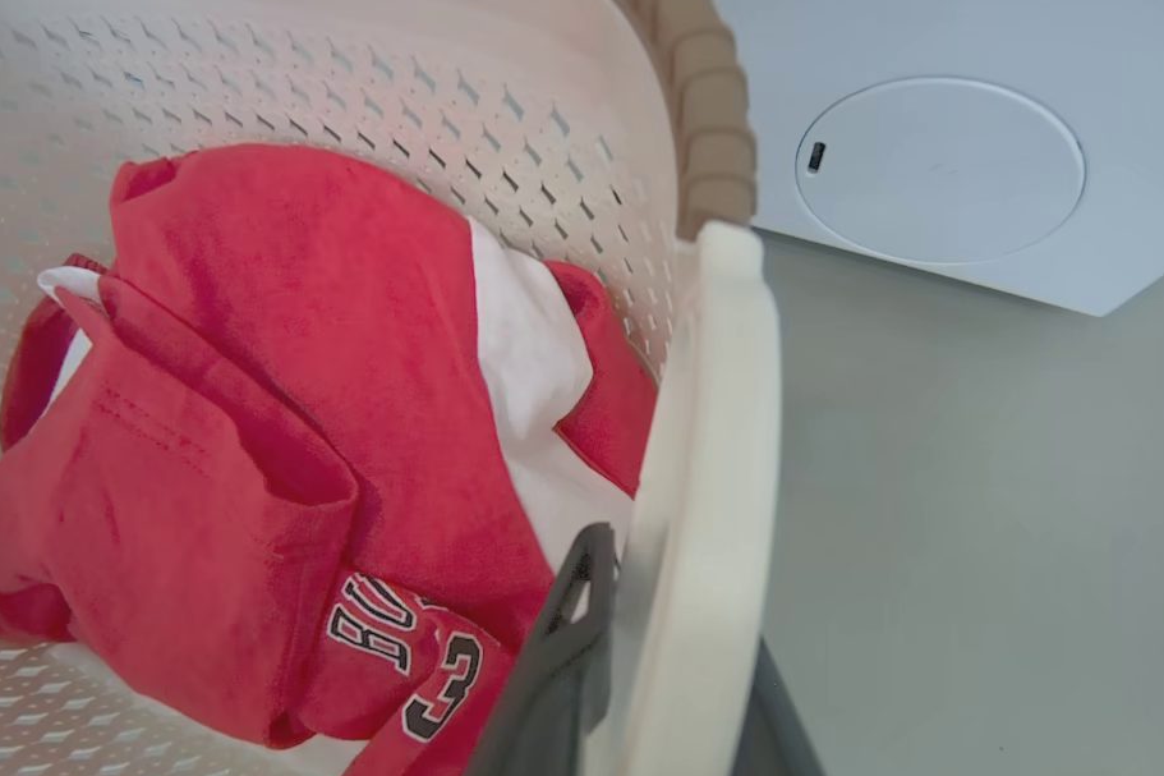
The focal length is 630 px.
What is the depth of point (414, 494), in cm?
17.8
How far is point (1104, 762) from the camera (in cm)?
26.5
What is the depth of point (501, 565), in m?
0.178
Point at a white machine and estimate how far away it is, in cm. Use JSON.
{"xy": [1025, 124], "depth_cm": 20.2}
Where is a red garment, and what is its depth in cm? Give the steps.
Position in the image: (248, 514)
Edges: (166, 703), (421, 193)
Size in the image = sqrt((421 - 166)^2 + (703 - 193)^2) = 570 px
True size: about 16.2 cm
Depth = focal length * true size / size in the image = 630 * 16.2 / 570 = 17.9 cm
